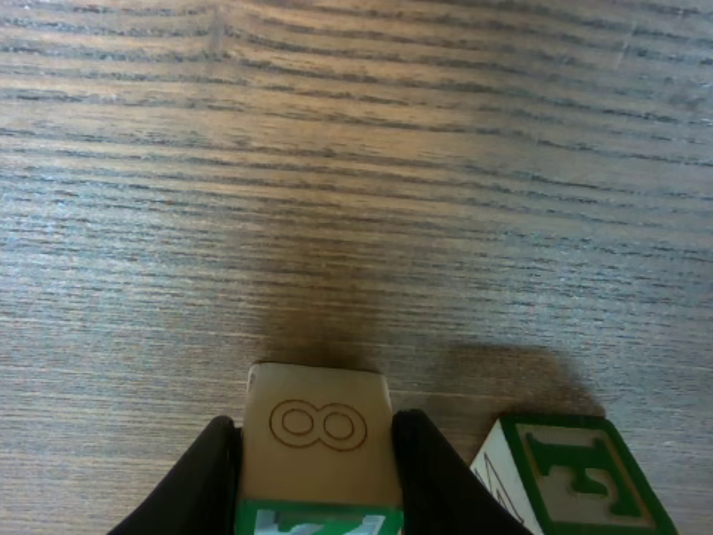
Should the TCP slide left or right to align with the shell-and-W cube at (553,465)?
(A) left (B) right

(B) right

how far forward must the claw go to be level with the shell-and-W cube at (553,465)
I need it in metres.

0.005 metres

